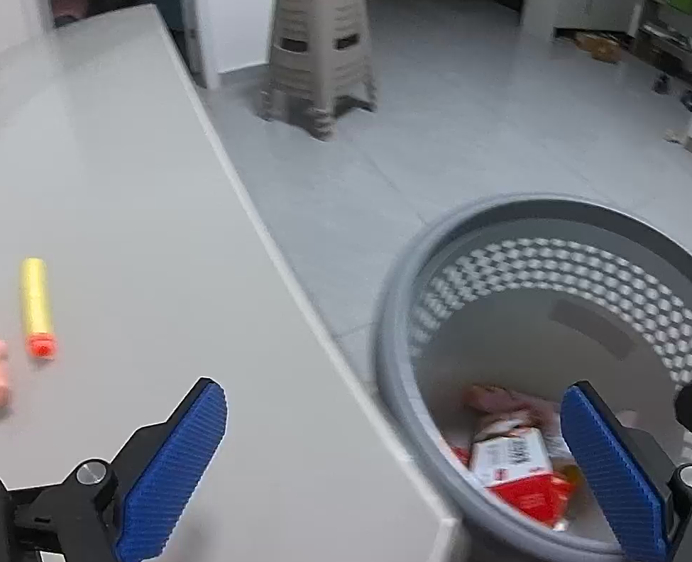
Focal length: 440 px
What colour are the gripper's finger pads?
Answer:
The gripper's finger pads are blue.
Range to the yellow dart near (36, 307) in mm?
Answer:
189 millimetres.
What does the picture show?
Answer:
A two-fingered gripper is over the edge of a pale table with a small yellow and red-orange object on it, beside a grey bin holding some packaging, with stacked stools on the tiled floor behind.
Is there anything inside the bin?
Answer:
Yes, there are some items at the bottom of the bin.
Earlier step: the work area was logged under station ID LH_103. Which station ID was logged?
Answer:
LH_103
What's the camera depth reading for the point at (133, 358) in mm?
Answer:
187 millimetres.
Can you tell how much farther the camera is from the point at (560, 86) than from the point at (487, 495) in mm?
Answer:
1984 millimetres.
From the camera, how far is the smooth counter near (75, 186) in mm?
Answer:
281 millimetres.
